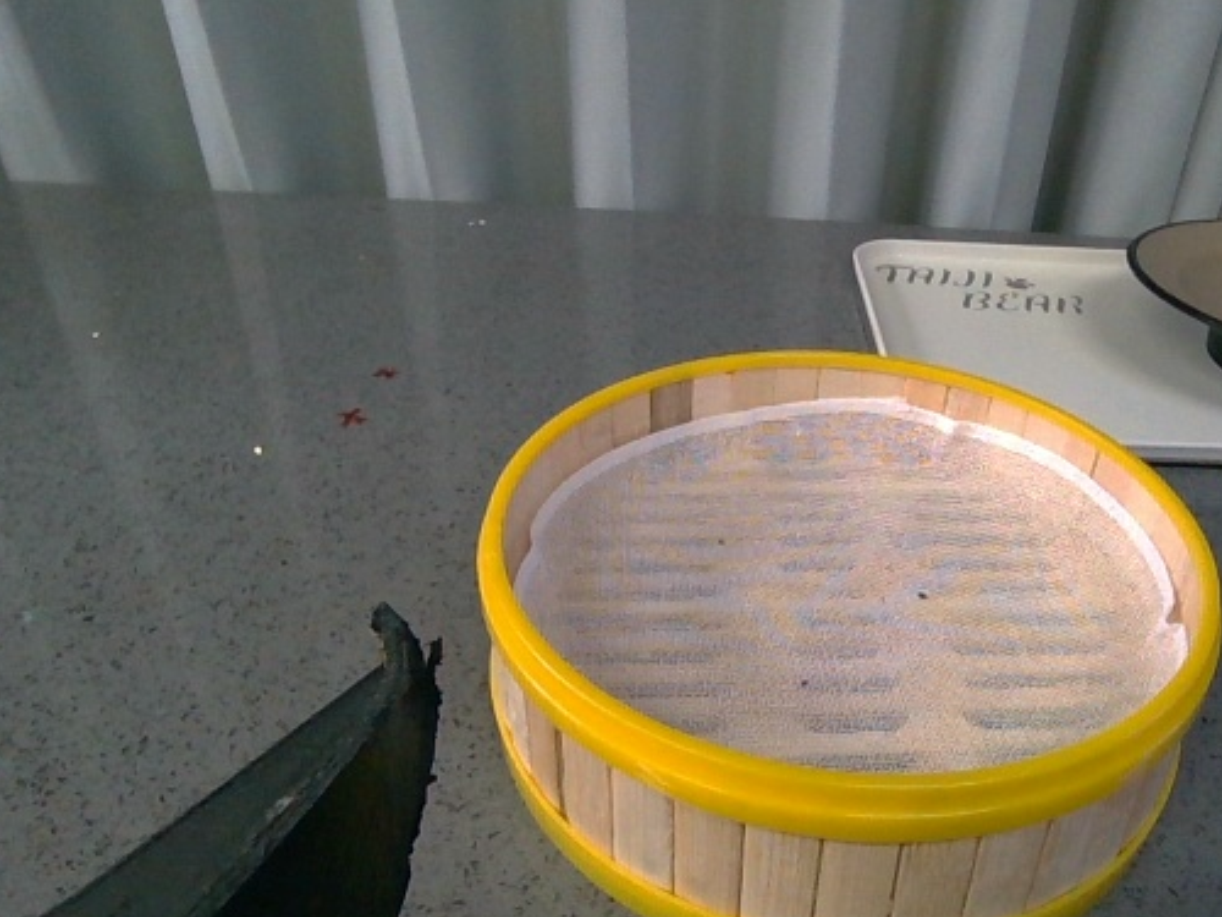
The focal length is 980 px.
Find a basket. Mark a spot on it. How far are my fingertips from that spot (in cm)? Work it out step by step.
Where the fingertips would meet: pixel (831, 686), depth ≈ 10.2 cm
Basket: pixel (815, 866), depth ≈ 21.7 cm
Forward = object depth - fingertip depth = 21.7 - 10.2 = 11.5 cm
Right of the fingertips ≈ 0.6 cm
Down from the fingertips ≈ 6.5 cm
Straight-line distance = √(forward² + right² + down²) = √(11.5² + 0.6² + 6.5²) = 13.2 cm
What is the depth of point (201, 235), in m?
0.661
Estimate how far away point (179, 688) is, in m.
0.311
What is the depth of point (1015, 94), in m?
0.690
